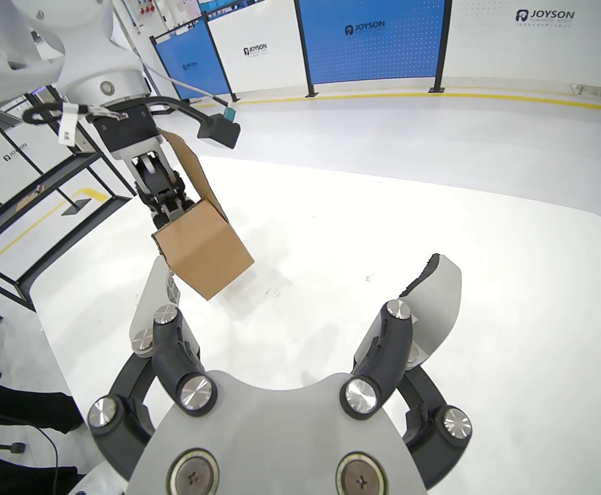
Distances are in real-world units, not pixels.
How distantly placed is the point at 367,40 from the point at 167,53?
2.991 meters

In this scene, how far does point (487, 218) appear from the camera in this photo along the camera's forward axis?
0.325m

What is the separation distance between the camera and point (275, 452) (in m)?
0.048

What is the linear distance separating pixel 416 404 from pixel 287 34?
11.424 ft

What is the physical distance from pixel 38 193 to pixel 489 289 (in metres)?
1.463

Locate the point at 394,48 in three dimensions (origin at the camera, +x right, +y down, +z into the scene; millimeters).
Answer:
(1068, -1903, 2085)

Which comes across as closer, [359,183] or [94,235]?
[359,183]

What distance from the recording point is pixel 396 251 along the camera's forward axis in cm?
33.2

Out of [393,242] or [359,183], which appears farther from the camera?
[359,183]

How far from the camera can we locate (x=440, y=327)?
82mm

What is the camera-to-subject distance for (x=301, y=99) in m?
2.860

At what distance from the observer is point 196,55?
3.175m

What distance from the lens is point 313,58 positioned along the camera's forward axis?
2.554 metres

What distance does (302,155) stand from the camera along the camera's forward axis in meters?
1.904

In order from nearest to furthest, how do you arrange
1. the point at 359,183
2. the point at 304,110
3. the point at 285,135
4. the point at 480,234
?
the point at 480,234, the point at 359,183, the point at 285,135, the point at 304,110

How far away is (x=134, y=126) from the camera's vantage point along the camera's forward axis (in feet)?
0.714

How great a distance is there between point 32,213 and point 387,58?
410.1 cm

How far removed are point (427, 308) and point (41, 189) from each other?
1394 mm

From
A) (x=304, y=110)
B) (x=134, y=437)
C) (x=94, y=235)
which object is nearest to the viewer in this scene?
(x=134, y=437)

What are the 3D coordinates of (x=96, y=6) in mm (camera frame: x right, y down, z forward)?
(-155, -194, 163)

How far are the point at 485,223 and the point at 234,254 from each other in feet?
1.211

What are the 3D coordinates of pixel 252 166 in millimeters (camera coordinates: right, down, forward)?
(-97, -202, 612)

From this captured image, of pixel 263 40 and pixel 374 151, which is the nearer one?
pixel 374 151
